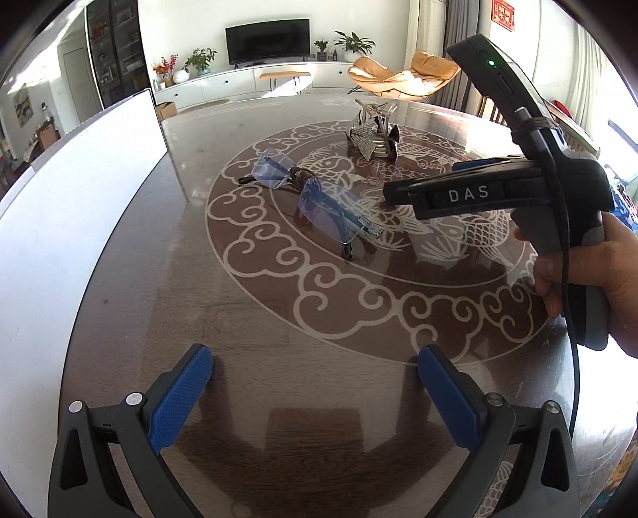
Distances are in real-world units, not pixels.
Measured point to point, the spot at (205,108) and the spot at (364,483) are 24 inches apart.
The camera sees the spot at (253,257) at a depth of 6 inches.
From the viewpoint of this photo, the spot at (270,89) is 83 inches away.
As for the spot at (451,94) and the spot at (205,108), the farther away is the spot at (451,94).
Of the spot at (436,206) and the spot at (364,483), the shallower in depth is the spot at (364,483).
